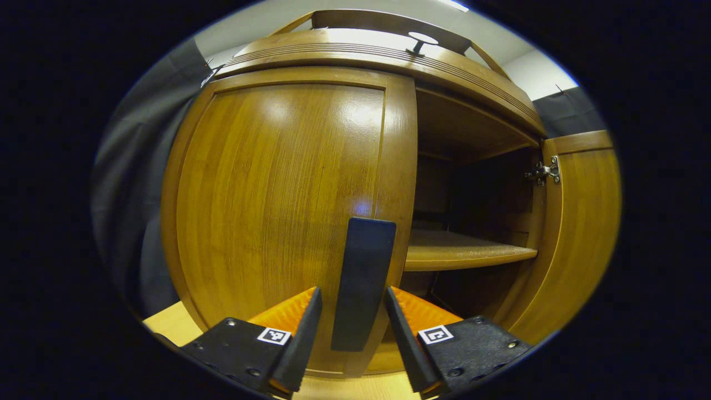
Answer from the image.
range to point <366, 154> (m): 0.14
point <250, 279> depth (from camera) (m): 0.13
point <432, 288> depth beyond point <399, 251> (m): 0.42
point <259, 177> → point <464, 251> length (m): 0.26
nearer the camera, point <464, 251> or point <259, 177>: point <259, 177>
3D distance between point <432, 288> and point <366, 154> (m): 0.65
